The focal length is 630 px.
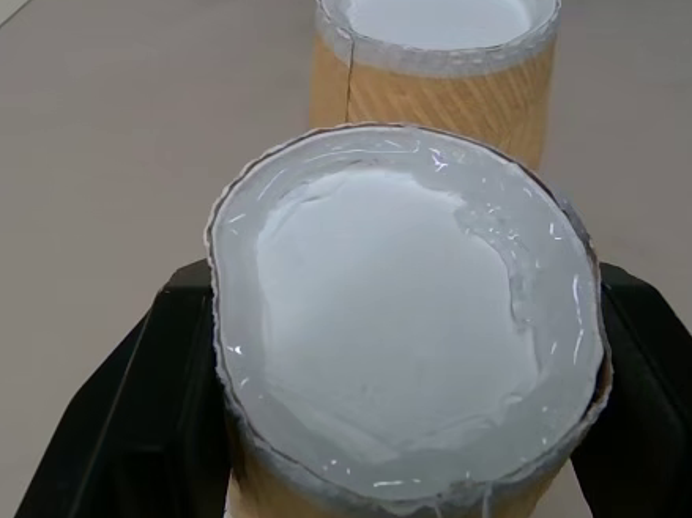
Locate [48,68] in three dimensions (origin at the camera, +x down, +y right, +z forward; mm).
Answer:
(-82, -129, 261)

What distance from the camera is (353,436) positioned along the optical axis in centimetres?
6.3

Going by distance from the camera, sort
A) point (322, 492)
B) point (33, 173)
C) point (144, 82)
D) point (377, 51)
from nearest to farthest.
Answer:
point (322, 492) < point (377, 51) < point (33, 173) < point (144, 82)

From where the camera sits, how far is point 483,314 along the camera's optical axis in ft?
0.234

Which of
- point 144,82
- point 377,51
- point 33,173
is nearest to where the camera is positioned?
point 377,51

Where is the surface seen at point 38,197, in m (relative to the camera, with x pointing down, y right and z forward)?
(-0.021, -0.104, 0.207)

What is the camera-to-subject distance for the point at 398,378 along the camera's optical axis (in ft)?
0.220

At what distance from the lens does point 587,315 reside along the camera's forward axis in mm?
70

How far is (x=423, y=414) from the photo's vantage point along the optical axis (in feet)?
0.212

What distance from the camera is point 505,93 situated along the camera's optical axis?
5.05 inches

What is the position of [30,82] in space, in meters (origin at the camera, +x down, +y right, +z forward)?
(-0.074, -0.132, 0.253)

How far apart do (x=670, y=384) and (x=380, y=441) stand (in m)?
0.030

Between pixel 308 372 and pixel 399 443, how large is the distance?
0.039 ft

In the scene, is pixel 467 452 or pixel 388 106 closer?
pixel 467 452

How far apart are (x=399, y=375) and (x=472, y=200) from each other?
0.083 ft

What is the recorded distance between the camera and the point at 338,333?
7.0 cm

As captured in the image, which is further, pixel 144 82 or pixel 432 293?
pixel 144 82

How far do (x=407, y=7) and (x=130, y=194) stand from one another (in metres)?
0.118

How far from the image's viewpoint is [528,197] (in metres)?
0.077

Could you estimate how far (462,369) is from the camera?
0.222ft

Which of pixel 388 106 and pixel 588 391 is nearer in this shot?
pixel 588 391
